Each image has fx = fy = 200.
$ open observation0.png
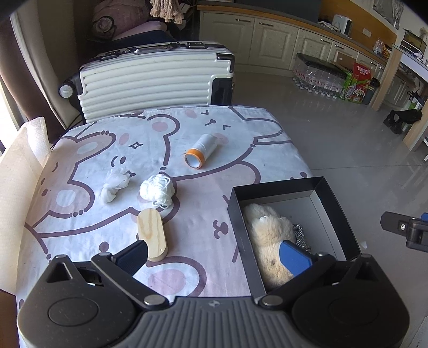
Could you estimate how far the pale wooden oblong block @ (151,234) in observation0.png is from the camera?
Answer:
The estimated depth of the pale wooden oblong block @ (151,234) in observation0.png from the camera is 31.5 centimetres.
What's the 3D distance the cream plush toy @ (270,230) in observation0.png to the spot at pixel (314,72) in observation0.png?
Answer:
The spot at pixel (314,72) in observation0.png lies at a distance from the cream plush toy @ (270,230) in observation0.png of about 135.5 centimetres.
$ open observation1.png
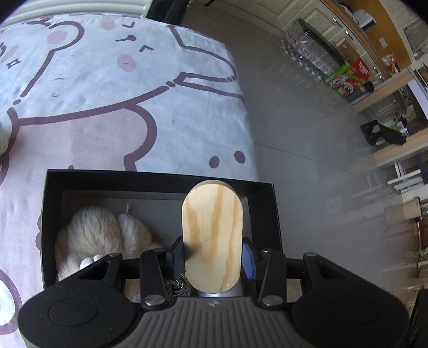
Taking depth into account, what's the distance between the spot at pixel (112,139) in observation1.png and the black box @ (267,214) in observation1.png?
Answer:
The distance separating the spot at pixel (112,139) in observation1.png and the black box @ (267,214) in observation1.png is roughly 18.7 centimetres.
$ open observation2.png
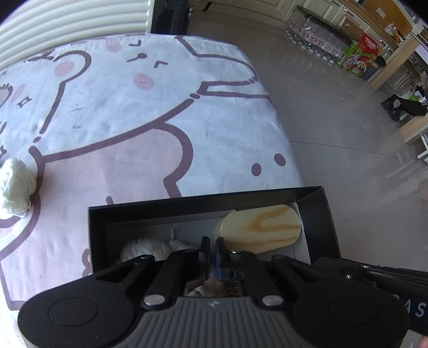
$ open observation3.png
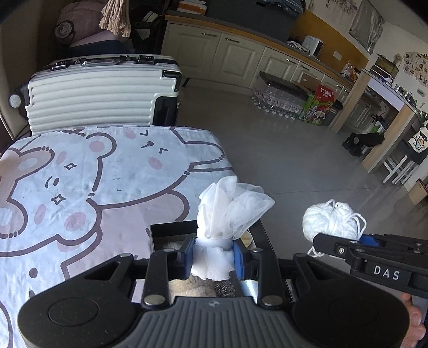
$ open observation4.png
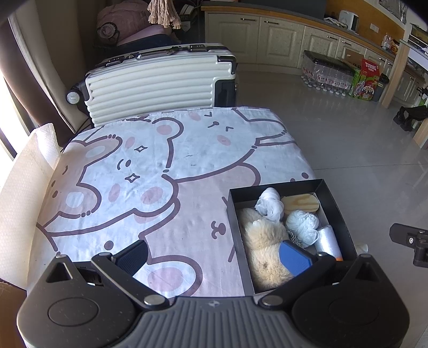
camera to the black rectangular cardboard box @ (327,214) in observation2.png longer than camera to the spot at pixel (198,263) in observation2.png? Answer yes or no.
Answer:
Yes.
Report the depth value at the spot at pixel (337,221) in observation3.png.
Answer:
The distance between the lens and the spot at pixel (337,221) in observation3.png is 17.3 centimetres.
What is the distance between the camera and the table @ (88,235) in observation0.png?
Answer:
The distance from the camera to the table @ (88,235) in observation0.png comes out to 32.5 centimetres.
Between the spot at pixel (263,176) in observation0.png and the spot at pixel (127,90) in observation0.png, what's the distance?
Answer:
The distance from the spot at pixel (263,176) in observation0.png to the spot at pixel (127,90) in observation0.png is 45.2 centimetres.
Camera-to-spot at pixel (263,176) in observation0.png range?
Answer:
The camera is separated from the spot at pixel (263,176) in observation0.png by 43.5 centimetres.
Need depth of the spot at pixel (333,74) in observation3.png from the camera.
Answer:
The spot at pixel (333,74) in observation3.png has a depth from the camera of 138.8 centimetres.
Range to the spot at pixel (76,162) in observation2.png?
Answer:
The camera is separated from the spot at pixel (76,162) in observation2.png by 18.6 centimetres.
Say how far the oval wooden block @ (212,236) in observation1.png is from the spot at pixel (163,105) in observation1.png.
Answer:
The direct distance between the oval wooden block @ (212,236) in observation1.png and the spot at pixel (163,105) in observation1.png works out to 19.2 centimetres.
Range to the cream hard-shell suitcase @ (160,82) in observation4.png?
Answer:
The range from the camera to the cream hard-shell suitcase @ (160,82) in observation4.png is 50.8 centimetres.
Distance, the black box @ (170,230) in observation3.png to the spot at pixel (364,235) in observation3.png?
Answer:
The black box @ (170,230) in observation3.png and the spot at pixel (364,235) in observation3.png are 28.1 centimetres apart.
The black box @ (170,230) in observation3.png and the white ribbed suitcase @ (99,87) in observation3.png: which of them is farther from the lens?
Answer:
Comparing the white ribbed suitcase @ (99,87) in observation3.png and the black box @ (170,230) in observation3.png, the more distant object is the white ribbed suitcase.
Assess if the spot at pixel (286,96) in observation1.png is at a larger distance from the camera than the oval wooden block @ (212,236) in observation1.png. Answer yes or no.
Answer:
Yes.
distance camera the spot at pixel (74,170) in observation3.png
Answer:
The spot at pixel (74,170) in observation3.png has a depth from the camera of 39.2 centimetres.
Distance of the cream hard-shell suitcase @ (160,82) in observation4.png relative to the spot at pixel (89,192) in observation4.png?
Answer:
The distance separating the spot at pixel (89,192) in observation4.png and the cream hard-shell suitcase @ (160,82) in observation4.png is roughly 36.7 centimetres.
